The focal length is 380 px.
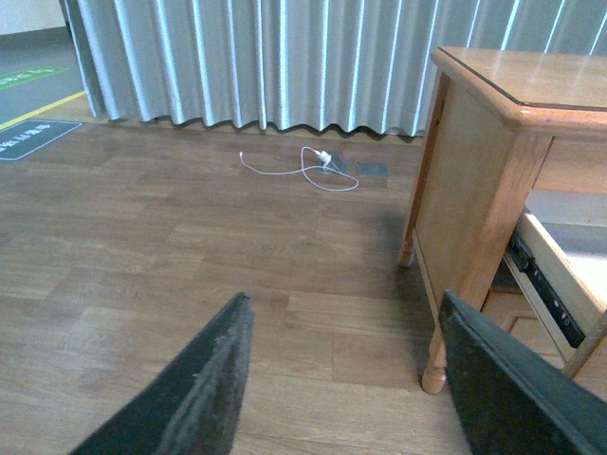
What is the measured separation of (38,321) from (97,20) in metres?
1.325

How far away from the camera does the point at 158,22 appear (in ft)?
4.931

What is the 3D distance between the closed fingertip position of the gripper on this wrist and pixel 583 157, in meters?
0.430

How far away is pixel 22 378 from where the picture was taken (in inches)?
26.71

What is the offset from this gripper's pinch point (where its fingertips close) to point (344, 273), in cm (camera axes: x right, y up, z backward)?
(9.8, -8.2, -86.9)

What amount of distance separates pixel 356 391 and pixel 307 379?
0.090 metres

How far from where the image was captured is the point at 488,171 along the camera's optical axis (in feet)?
1.497

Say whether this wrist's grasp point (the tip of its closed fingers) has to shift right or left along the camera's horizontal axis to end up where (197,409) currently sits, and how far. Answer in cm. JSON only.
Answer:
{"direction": "left", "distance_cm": 2.8}

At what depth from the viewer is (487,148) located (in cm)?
46.6

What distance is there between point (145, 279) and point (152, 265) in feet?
0.164

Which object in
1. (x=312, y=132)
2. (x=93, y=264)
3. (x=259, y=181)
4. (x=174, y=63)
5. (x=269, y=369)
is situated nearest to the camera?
(x=269, y=369)

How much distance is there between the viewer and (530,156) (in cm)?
40.1

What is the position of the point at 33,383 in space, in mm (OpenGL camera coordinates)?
(-483, -270, -672)

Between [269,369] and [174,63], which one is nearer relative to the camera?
[269,369]

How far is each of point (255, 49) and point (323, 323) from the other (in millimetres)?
1217

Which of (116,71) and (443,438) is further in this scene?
(116,71)

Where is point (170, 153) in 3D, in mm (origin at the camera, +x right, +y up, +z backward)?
(-545, 328, -1549)

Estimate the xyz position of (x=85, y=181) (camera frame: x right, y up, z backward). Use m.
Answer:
(-0.760, 0.180, -1.315)

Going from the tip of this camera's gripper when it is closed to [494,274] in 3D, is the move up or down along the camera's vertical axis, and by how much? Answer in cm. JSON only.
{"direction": "down", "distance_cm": 3.3}

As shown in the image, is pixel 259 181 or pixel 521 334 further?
pixel 259 181

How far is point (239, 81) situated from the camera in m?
1.645

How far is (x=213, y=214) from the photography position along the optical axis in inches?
46.05

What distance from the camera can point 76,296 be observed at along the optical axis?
2.823ft

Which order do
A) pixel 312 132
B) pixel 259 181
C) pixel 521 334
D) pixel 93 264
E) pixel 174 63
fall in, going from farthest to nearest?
1. pixel 312 132
2. pixel 174 63
3. pixel 259 181
4. pixel 93 264
5. pixel 521 334

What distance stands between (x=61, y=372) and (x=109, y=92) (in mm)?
1413

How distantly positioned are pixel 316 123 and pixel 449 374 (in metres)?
1.745

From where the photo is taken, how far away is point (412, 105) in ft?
5.503
